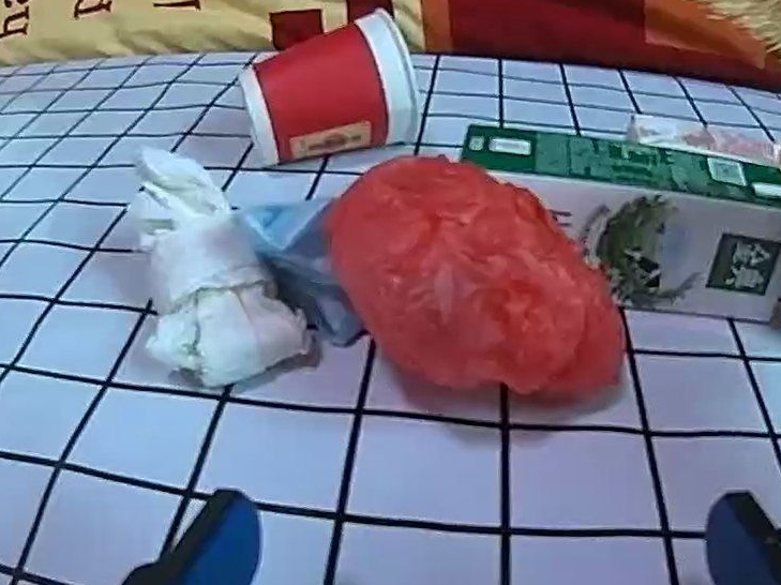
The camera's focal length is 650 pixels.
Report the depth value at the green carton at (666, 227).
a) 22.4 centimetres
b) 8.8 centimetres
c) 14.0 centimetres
a) 22.4 centimetres
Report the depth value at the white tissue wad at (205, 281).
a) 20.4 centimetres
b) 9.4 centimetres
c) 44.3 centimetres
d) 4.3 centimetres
a) 20.4 centimetres
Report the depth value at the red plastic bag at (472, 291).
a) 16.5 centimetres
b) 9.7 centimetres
a) 16.5 centimetres
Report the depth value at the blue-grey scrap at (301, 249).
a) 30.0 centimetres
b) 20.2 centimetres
b) 20.2 centimetres
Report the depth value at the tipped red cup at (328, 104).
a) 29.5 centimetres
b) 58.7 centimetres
a) 29.5 centimetres
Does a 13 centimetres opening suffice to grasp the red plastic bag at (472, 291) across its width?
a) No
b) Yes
b) Yes
